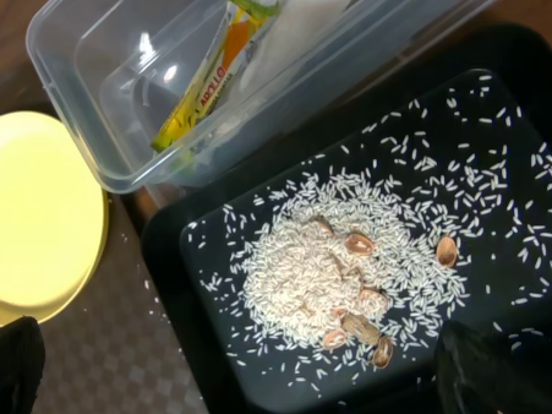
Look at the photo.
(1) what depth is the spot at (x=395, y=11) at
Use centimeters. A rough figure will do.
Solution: 21 centimeters
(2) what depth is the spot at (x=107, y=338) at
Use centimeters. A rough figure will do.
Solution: 31 centimeters
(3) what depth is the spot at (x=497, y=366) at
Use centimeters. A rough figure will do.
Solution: 8 centimeters
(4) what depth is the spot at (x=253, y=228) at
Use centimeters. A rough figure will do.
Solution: 29 centimeters
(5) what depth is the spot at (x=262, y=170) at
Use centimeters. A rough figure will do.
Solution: 29 centimeters
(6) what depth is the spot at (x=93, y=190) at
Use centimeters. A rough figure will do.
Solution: 32 centimeters
